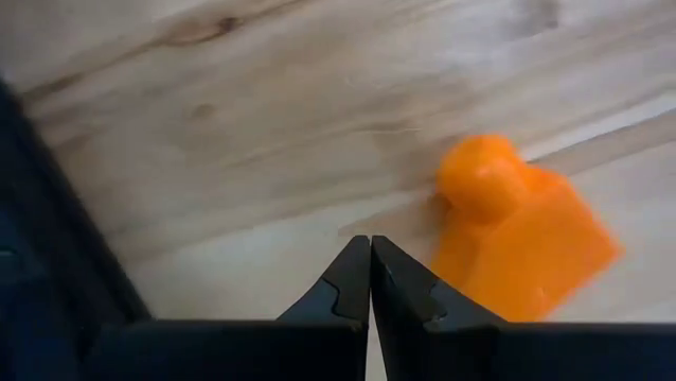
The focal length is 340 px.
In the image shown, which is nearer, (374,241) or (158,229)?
(374,241)

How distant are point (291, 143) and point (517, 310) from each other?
0.094 meters

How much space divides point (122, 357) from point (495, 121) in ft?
0.424

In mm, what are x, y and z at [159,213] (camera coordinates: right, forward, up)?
(-67, 129, -9)

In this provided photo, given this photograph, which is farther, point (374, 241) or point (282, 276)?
point (282, 276)

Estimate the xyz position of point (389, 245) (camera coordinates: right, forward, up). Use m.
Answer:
(0.015, 0.097, -0.016)

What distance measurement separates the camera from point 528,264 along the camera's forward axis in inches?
4.26

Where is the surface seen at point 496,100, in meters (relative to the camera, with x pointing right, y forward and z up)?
(0.058, 0.124, 0.033)

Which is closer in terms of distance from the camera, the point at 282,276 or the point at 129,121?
the point at 129,121

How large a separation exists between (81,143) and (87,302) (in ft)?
0.179

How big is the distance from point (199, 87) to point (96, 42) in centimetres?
3.4

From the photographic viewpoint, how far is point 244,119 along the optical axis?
0.398ft

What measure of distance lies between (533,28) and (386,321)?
110mm

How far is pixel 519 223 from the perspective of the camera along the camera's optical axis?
0.349 feet

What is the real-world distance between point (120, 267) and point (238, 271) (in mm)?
45

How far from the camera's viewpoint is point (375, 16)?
0.374 feet

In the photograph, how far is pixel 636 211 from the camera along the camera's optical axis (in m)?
0.142

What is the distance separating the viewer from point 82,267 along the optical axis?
0.374ft

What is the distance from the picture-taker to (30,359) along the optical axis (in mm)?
112

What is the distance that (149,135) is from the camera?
0.121 m

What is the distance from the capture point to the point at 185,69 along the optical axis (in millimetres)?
115
